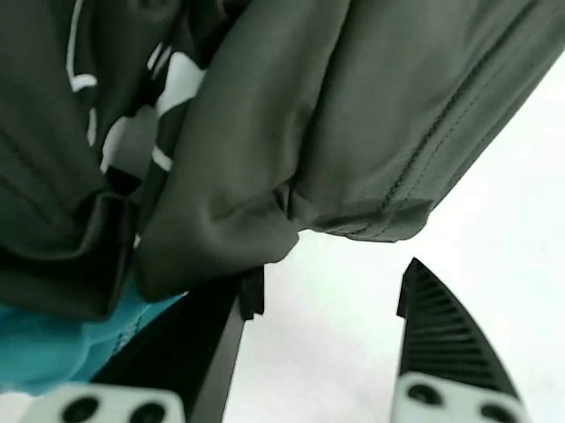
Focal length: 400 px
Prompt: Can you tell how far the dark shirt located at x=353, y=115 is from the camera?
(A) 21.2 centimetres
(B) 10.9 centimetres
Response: B

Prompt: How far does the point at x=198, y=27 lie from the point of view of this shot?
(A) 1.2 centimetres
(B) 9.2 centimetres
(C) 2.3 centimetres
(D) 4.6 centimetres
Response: B

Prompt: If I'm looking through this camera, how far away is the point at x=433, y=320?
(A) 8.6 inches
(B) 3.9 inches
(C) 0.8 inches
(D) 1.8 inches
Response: B

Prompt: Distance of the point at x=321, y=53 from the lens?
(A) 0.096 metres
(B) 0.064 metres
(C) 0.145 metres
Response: A

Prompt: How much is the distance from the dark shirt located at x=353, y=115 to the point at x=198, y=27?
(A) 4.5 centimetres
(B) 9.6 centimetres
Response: A

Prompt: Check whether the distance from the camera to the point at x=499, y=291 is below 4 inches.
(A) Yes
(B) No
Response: B

